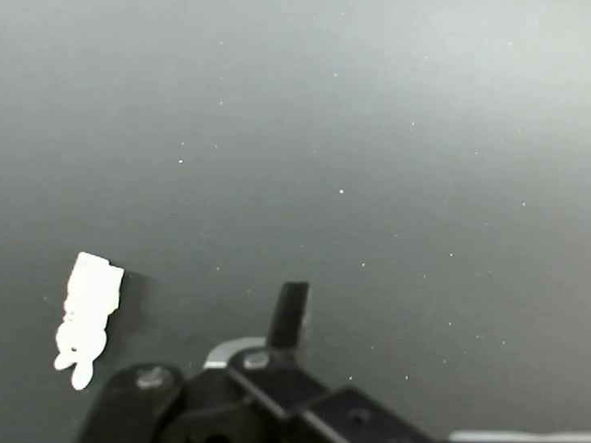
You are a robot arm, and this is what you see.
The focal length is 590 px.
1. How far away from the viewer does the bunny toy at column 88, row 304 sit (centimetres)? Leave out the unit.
45.5
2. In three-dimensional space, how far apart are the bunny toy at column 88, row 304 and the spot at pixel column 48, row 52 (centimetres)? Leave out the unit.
18.2
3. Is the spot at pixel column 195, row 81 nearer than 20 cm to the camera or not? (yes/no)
no
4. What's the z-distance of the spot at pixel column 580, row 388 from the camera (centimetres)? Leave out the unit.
48.0
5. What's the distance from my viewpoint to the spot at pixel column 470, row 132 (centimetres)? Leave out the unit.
44.8
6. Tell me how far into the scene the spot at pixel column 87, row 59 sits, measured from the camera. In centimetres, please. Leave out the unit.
44.5
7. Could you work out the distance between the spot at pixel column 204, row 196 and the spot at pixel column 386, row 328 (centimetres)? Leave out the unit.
17.7
